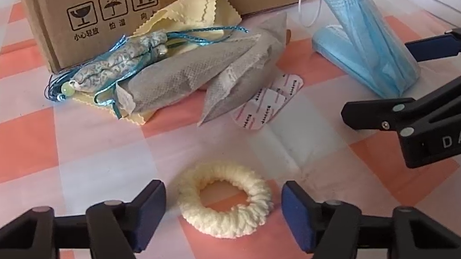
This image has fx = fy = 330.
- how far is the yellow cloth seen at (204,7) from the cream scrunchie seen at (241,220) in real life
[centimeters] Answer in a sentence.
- The cream scrunchie seen at (241,220) and the yellow cloth seen at (204,7) are 16.0 centimeters apart.
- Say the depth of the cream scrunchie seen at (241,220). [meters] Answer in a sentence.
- Relative to the camera, the cream scrunchie seen at (241,220) sits at a depth of 0.143 meters.
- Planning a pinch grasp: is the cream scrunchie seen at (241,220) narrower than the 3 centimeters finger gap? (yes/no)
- no
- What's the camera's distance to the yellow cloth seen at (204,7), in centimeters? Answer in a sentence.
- Looking through the camera, the yellow cloth seen at (204,7) is about 23.9 centimeters away.
